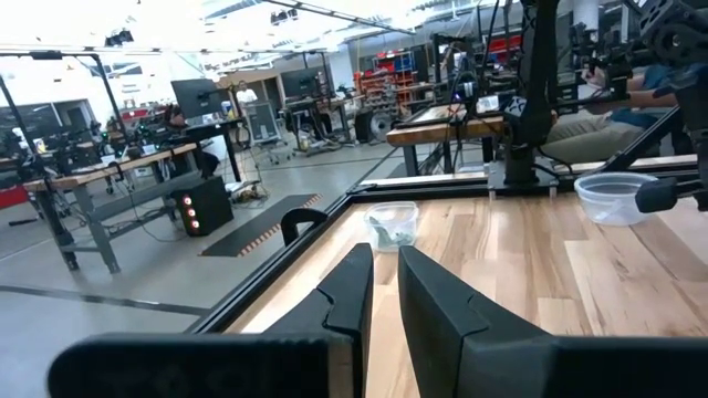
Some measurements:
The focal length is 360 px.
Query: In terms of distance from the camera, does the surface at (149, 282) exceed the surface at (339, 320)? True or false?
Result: True
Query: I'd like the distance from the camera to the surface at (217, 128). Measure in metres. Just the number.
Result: 3.87
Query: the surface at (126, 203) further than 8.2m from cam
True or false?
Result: False
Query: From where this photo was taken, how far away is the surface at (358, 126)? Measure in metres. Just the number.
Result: 5.75
